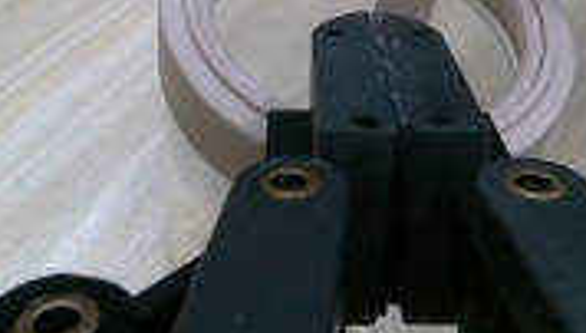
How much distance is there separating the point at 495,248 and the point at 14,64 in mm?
205

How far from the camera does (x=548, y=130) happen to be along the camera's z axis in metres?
0.107

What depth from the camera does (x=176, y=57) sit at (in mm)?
120

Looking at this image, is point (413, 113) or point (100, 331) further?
point (413, 113)

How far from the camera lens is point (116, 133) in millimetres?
226

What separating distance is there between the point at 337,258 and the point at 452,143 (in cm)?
2.5

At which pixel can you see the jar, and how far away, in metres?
[199, 70], 0.115 metres

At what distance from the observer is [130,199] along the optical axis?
21.3 cm

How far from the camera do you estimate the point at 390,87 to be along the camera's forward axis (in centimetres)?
9.6

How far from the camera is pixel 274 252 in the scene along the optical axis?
0.066 m

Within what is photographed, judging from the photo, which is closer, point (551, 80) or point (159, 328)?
point (159, 328)

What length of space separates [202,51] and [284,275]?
0.065 meters

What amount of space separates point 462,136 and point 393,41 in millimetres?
33

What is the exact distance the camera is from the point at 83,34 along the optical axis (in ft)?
0.813

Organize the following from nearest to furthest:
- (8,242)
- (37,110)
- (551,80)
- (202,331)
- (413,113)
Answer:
1. (202,331)
2. (413,113)
3. (551,80)
4. (8,242)
5. (37,110)

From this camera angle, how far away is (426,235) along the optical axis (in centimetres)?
8.4

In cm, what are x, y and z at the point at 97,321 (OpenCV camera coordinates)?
(-1.6, 1.3, 6.2)

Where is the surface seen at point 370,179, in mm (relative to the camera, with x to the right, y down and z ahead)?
(9, 1, 84)
